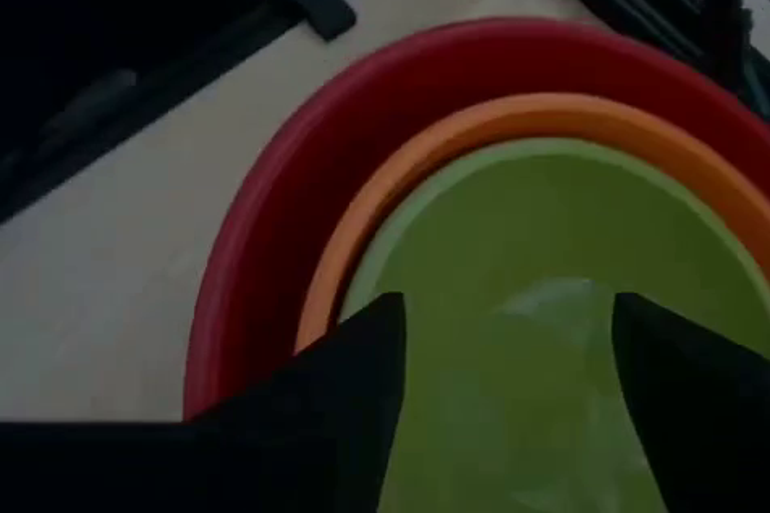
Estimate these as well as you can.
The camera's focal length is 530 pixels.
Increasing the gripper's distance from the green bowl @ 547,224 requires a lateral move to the left.
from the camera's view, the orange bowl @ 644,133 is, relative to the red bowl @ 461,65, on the right.
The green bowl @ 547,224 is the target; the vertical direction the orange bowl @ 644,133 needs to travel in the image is down.
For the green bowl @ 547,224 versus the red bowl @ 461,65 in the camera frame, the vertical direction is down.
